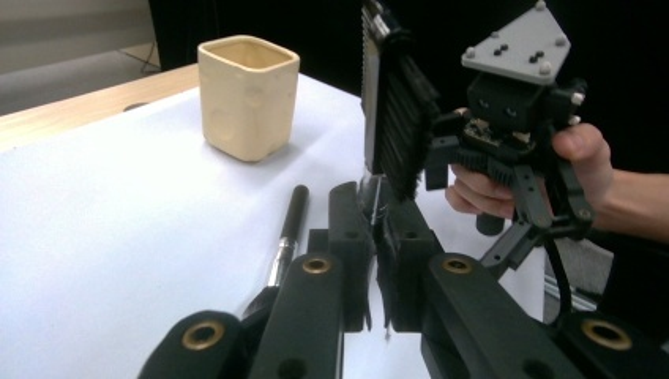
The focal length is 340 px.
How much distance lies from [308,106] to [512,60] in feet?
1.143

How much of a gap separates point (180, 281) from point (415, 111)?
0.815 feet

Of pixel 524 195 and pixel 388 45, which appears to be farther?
pixel 524 195

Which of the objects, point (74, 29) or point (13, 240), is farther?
point (74, 29)

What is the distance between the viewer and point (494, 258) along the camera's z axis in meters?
0.174

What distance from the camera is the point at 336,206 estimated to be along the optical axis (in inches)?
3.69

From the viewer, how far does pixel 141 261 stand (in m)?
0.262

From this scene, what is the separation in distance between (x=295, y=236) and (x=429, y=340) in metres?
0.224

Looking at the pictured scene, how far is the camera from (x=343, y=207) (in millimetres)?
93

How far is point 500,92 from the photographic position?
207 mm

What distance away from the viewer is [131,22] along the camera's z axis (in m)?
1.438

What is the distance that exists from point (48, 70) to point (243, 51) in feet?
4.598

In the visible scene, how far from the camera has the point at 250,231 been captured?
30.5cm

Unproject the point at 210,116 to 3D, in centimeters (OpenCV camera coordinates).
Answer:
(-12.9, -7.6, 35.4)

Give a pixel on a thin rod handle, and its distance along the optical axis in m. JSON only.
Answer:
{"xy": [295, 215], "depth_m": 0.312}

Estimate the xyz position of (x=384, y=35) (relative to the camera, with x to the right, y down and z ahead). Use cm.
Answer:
(0.9, -2.8, 6.2)

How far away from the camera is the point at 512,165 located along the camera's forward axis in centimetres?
22.1

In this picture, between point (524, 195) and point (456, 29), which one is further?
point (456, 29)
